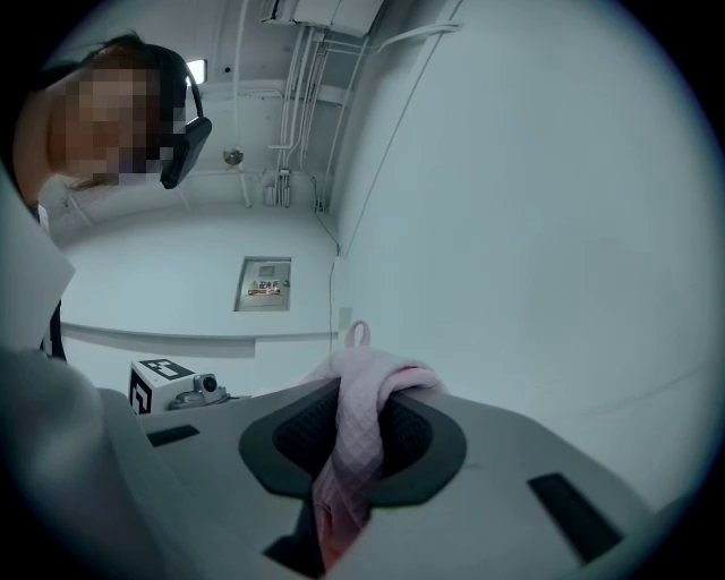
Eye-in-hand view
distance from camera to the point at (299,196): 5 ft.
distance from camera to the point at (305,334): 4 ft.
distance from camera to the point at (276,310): 4 ft.
